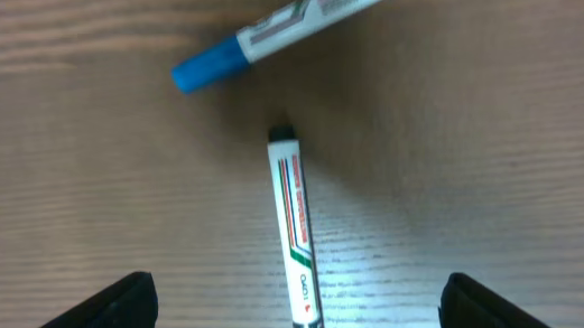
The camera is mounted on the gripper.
Q: Need depth of the point at (204, 198) from the camera. No need to be exact.
A: 20 cm
Q: I'd like the distance from the camera to the point at (409, 68). No need to be exact.
A: 18 cm
Q: Where along the depth axis is the point at (209, 327), counting from the camera? No need to be exact.
A: 21 cm
Q: Estimate the camera's range to the point at (377, 63). No need to be exact.
A: 19 cm
Q: What's the depth of the point at (206, 271) in this frame? No need to be exact.
A: 21 cm
Q: Guess how far the point at (317, 113) is from the lens. No need to be exact.
A: 19 cm
Q: Can you tell how far the point at (166, 254) is from the camera? No need to be exact.
A: 21 cm
